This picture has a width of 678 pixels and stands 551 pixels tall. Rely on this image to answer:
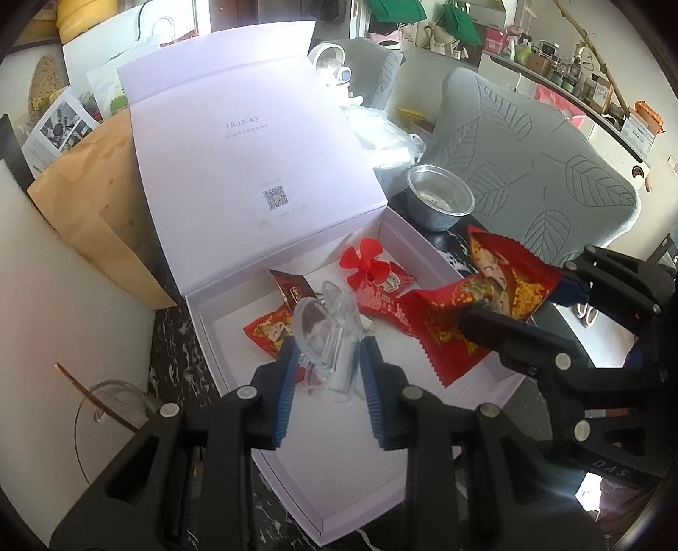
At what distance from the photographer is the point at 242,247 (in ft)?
0.708

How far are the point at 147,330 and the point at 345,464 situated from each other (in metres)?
0.238

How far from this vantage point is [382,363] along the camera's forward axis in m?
0.096

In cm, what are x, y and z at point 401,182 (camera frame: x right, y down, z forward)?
(9.2, -11.6, 31.2)

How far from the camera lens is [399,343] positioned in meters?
0.239

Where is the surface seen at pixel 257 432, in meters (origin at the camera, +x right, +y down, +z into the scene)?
(-0.021, 0.047, 0.064)

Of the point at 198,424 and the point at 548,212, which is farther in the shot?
the point at 548,212

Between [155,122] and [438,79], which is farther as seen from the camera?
[438,79]

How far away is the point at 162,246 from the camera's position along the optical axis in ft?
0.628

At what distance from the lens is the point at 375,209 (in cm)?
26.4

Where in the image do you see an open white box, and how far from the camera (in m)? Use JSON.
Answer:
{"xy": [462, 393], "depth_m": 0.210}

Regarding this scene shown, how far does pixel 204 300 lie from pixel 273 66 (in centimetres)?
27.2

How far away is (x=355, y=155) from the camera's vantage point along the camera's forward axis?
0.257 m

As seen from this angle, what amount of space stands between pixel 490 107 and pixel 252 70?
0.423m

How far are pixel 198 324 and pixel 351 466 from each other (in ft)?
0.576

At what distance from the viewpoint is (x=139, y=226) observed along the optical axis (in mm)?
219

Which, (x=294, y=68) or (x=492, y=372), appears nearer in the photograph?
(x=492, y=372)

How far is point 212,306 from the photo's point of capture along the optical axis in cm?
22.7
